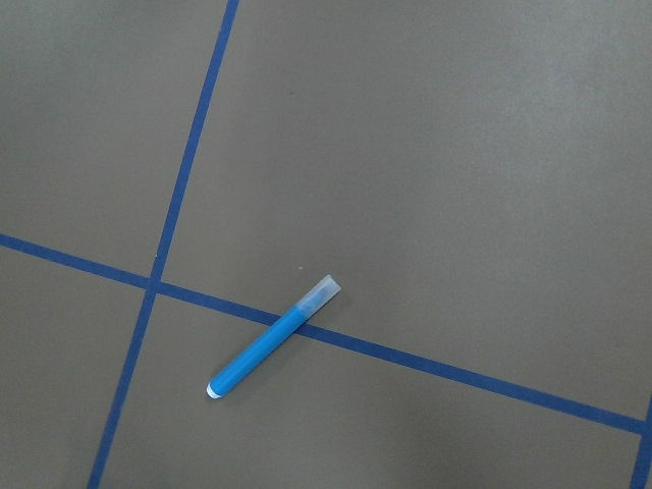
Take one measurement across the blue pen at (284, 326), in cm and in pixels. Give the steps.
Physical size ≈ 13.3 cm
Edges: (209, 395), (335, 281)
Size in pixels = √((335 - 209)² + (395 - 281)²) = 170 px
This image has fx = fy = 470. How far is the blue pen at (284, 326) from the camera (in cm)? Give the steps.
Depth = focal length × physical size / size in pixels = 470 × 13.3 / 170 = 36.8 cm
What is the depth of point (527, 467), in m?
0.339
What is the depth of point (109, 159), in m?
0.415
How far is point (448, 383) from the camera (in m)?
0.353
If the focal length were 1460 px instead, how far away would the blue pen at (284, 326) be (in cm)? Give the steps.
Depth = focal length × physical size / size in pixels = 1460 × 13.3 / 170 = 114.2 cm
